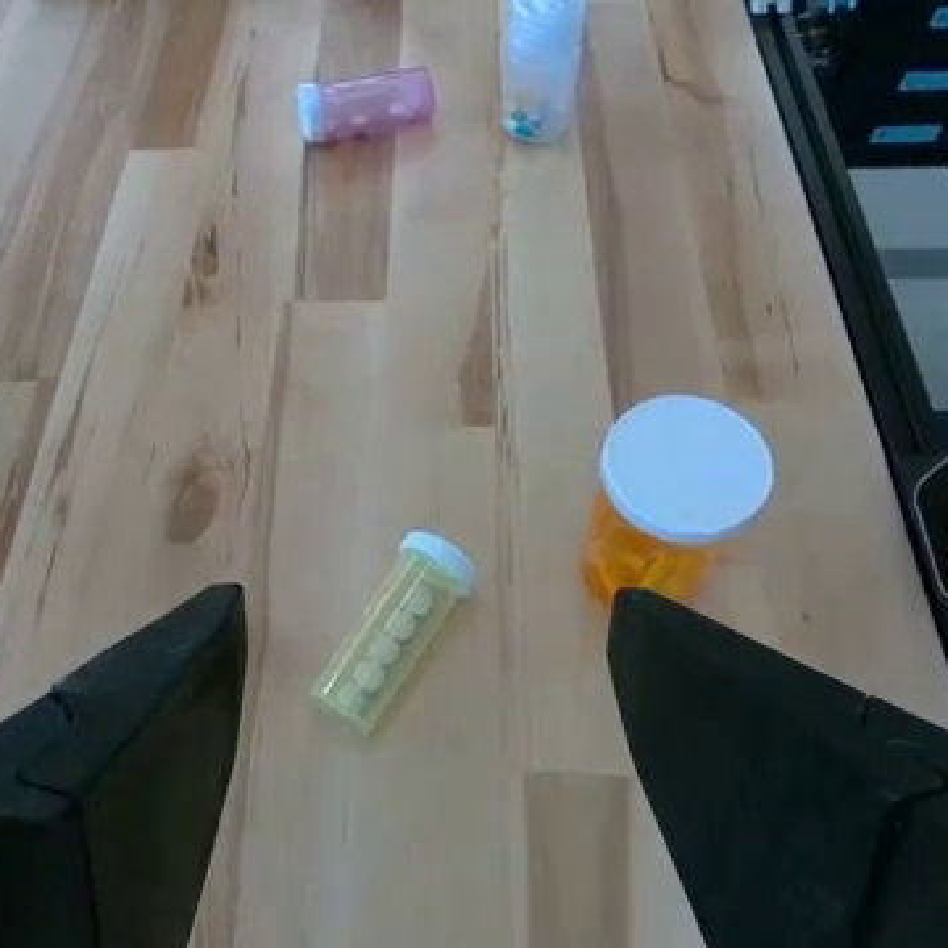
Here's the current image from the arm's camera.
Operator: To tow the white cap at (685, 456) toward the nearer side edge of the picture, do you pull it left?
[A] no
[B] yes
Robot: A
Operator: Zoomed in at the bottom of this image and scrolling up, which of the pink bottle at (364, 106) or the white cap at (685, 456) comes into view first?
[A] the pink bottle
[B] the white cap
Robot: B
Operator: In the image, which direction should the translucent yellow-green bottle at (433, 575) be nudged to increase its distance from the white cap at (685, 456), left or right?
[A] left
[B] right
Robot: A
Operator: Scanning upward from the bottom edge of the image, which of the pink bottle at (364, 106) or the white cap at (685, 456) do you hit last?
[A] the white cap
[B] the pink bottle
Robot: B
